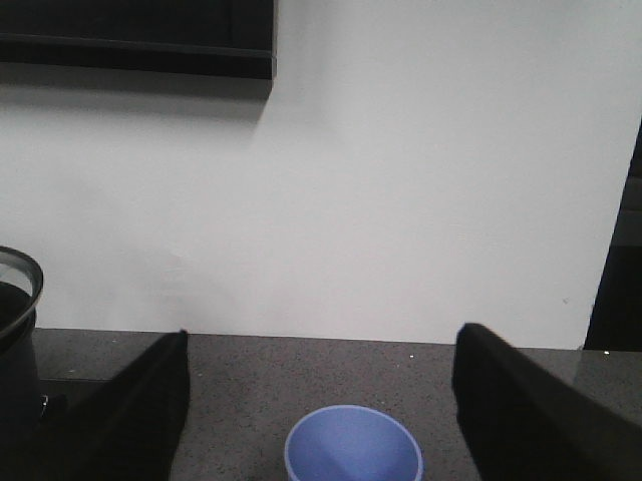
Q: The blue cup @ <352, 446> is how far from the camera (centimeters)? Tell me briefly.
A: Looks like 33.4 cm.
Q: The spot at <103, 367> is how far from the camera (centimeters)? Tell me briefly.
A: Looks like 52.4 cm.
Q: The spot at <374, 326> is how far from the camera (centimeters)? Tell me briefly.
A: Looks like 59.0 cm.
Q: The spot at <170, 261> is how far from the camera (centimeters)? Tell me briefly.
A: Looks like 55.7 cm.
